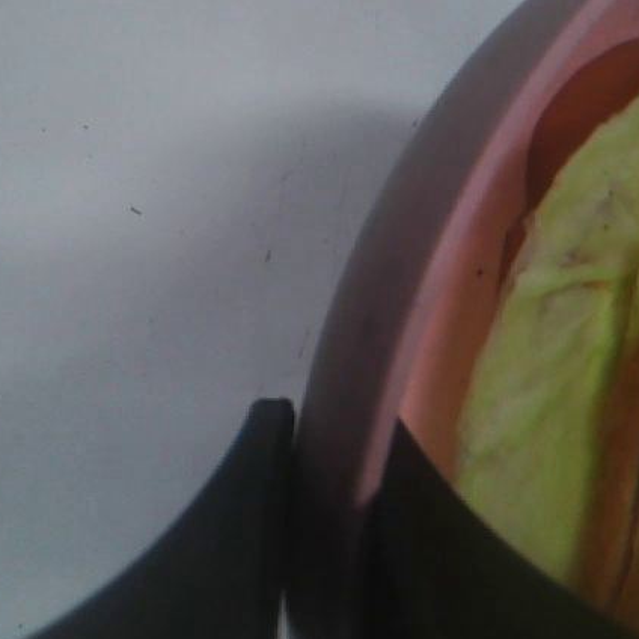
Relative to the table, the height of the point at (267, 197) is 0.0cm.
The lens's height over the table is 22.8cm.
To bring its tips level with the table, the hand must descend 14.0cm.
